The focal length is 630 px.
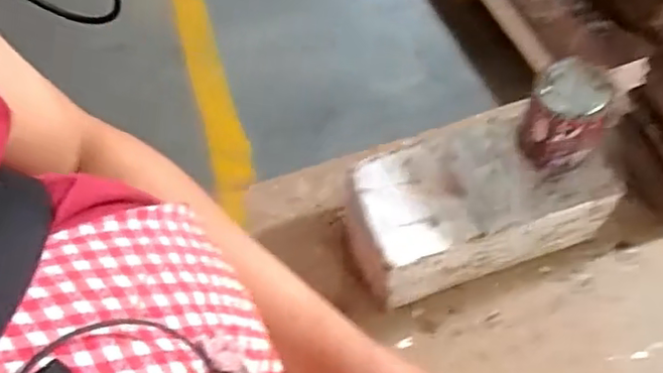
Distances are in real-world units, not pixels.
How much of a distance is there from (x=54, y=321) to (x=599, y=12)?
75.50 inches

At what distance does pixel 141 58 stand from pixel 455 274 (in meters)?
1.904

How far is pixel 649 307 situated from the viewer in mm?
595

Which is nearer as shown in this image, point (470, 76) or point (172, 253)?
point (172, 253)

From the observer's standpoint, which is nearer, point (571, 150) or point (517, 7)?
point (571, 150)

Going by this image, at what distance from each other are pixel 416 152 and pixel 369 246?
98 millimetres

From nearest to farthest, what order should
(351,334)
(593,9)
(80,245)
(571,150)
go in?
(80,245) < (351,334) < (571,150) < (593,9)

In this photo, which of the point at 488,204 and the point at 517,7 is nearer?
the point at 488,204

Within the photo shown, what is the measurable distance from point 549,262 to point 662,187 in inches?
4.96

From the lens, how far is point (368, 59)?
1976mm

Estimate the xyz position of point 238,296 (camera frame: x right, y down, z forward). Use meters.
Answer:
(-0.041, 0.048, 0.275)

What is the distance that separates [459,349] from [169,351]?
410 mm

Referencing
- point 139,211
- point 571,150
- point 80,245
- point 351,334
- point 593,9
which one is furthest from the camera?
point 593,9

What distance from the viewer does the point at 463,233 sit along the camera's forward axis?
1.738ft

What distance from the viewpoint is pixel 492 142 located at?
0.576m

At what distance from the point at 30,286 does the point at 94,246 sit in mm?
30

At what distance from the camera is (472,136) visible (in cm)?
59.3

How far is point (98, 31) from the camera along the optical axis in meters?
2.236

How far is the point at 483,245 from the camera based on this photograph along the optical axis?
0.537 meters

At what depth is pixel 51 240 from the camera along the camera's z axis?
231 millimetres

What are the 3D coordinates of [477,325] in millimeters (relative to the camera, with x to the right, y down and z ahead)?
(135, 129, 588)

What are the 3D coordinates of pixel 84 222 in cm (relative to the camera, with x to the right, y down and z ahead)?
(-9.5, 1.4, 24.4)

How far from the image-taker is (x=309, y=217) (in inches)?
25.72
